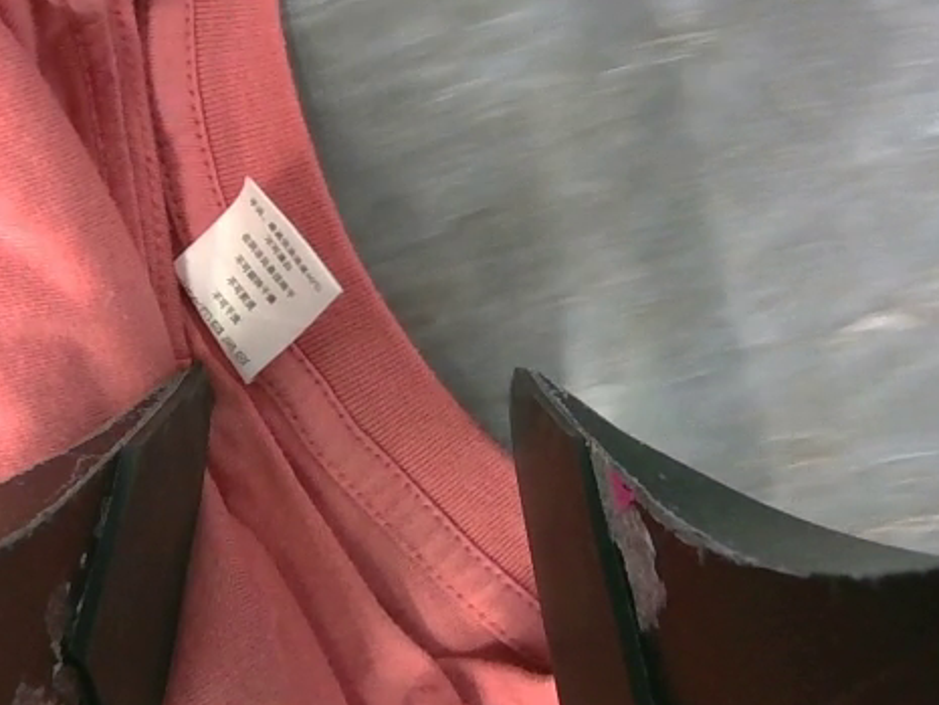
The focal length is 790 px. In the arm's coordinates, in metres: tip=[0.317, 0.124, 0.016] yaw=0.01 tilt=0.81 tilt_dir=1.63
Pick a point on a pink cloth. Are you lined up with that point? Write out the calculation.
Pink cloth: pixel (11, 77)
Spot straight below the gripper: (358, 389)
Offset right in the image ≈ -0.052 m
Offset up in the image ≈ 0.055 m
Image right, in the arm's axes = (cos(yaw), sin(yaw)) = (cos(0.01), sin(0.01)) = (1.000, 0.010)
Image up, in the arm's axes = (-sin(yaw), cos(yaw)) = (-0.010, 1.000)
Move = offset right · image right + offset up · image up = -0.052 · (1.000, 0.010) + 0.055 · (-0.010, 1.000) = (-0.053, 0.054) m
New position = tip + move = (0.317, 0.124) + (-0.053, 0.054) = (0.264, 0.178) m
Length of the move = √((-0.053)² + 0.054²) = 0.076 m
Lined up (within 0.02 m)? 0.076 ≥ 0.02, so no
